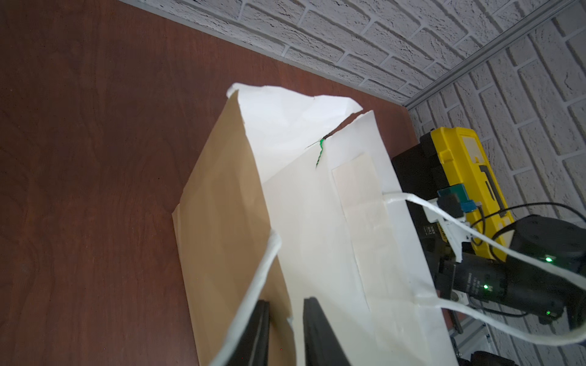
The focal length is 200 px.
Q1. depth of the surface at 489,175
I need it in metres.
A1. Somewhere near 0.533 m.

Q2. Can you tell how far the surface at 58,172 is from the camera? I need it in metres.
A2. The camera is 0.262 m from the surface at 58,172.

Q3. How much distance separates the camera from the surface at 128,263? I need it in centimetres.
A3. Its depth is about 27.0 cm.

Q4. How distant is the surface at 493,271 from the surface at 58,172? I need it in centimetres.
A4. The distance is about 63.1 cm.

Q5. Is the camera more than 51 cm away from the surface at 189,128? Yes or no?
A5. no

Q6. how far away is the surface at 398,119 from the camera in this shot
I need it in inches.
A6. The depth is 30.0 in.

